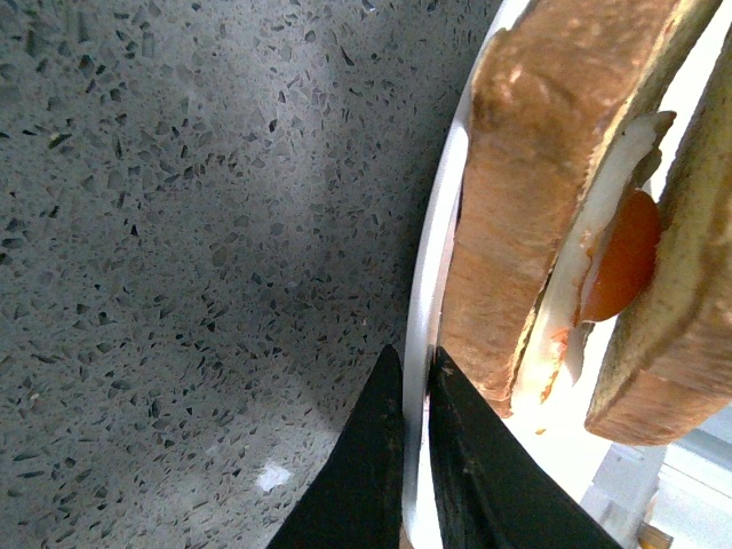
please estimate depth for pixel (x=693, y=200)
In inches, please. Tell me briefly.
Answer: 3 inches.
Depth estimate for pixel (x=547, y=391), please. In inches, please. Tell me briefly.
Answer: Maybe 5 inches.
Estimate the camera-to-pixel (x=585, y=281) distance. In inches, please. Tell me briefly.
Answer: It's about 4 inches away.
